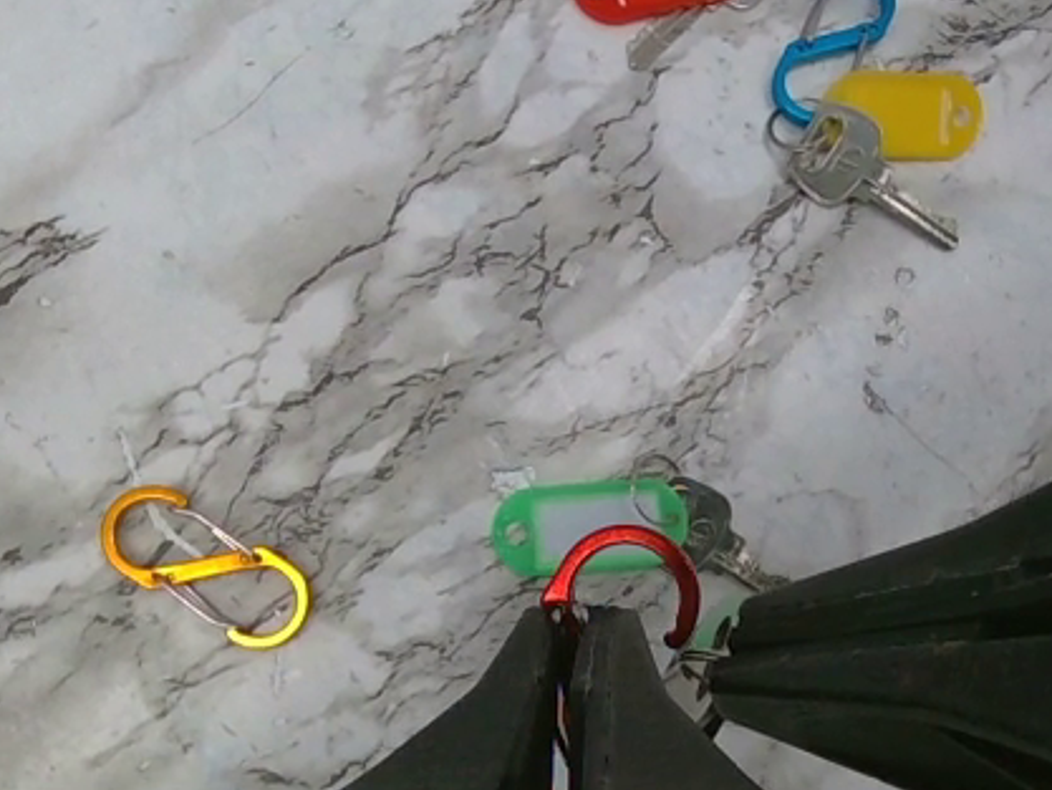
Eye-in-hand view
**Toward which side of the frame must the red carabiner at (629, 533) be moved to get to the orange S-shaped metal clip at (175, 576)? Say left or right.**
left

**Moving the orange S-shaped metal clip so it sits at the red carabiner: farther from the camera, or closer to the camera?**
closer

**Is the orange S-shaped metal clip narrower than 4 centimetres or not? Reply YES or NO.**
YES

